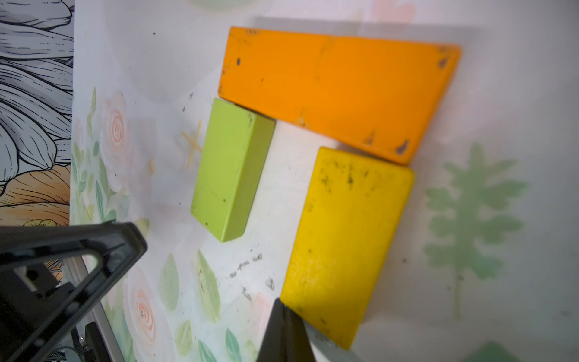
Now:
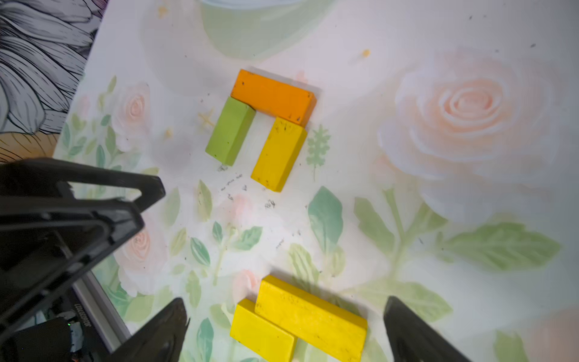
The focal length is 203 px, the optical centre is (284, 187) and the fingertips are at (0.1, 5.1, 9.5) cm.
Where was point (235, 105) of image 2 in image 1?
[227, 115]
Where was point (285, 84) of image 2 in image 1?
[344, 37]
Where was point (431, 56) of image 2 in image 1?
out of view
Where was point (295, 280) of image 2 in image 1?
out of view
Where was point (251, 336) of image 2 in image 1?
out of view
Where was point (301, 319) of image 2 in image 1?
out of view
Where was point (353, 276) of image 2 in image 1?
out of view
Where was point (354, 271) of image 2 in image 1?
out of view
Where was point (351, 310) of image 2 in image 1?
out of view
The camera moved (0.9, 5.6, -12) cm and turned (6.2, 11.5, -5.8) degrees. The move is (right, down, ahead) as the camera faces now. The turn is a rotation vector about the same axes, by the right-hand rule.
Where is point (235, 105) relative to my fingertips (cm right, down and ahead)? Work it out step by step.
In image 1: (227, 115)
Lens distortion: small
With the camera's turn undone = (227, 115) rotated by (-6.2, -11.5, 5.8) degrees = (190, 127)
Shift in x = 190 − 235 = -45 px
Pixels from centre = 190 − 284 = -94 px
Depth = (focal length × move right − pixels from centre × move ahead) ÷ shift = (203 × 0.9 − (-94) × (-12)) ÷ (-45) = (182.7 − 1128) ÷ (-45) = -945.3 ÷ (-45) = 21.0 cm
Right of the camera ≈ -5.1 cm
Down from the camera ≈ -7.9 cm
Offset = (right, down, depth) − fingertips = (-5.1, -7.9, 21.0) − (0.1, 5.1, 9.5) = (-5.2, -13.0, 11.5) cm
Between the fingers? no
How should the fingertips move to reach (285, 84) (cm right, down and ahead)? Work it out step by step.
In image 1: (344, 37)
Lens distortion: small
With the camera's turn undone = (344, 37) rotated by (-6.2, -11.5, 5.8) degrees = (311, 78)
Shift in x = 311 − 285 = 26 px
Pixels from centre = 311 − 284 = 27 px
Depth = (focal length × move right − pixels from centre × move ahead) ÷ shift = (203 × 0.9 − 27 × (-12)) ÷ 26 = (182.7 − (-324)) ÷ 26 = 506.7 ÷ 26 = 19.5 cm
Right of the camera ≈ 0.1 cm
Down from the camera ≈ -9.3 cm
Offset = (right, down, depth) − fingertips = (0.1, -9.3, 19.5) − (0.1, 5.1, 9.5) = (0.0, -14.4, 10.0) cm
Between the fingers? no
